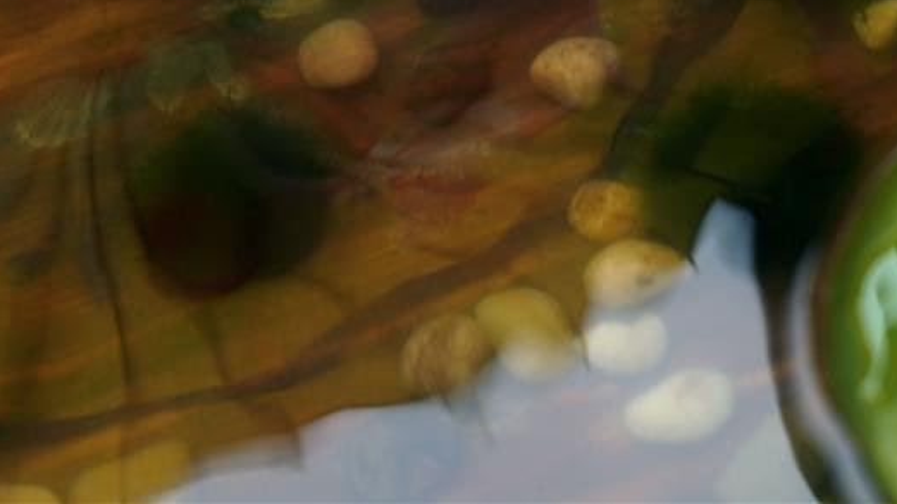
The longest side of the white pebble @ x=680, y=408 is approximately 1.3 inches.
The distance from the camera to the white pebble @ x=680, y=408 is 24.6 inches.
